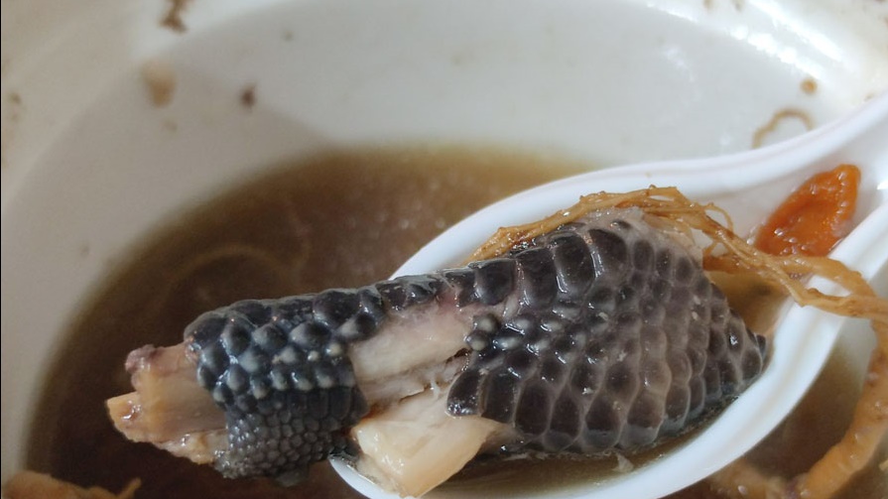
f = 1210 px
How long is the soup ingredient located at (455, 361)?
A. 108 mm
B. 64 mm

B

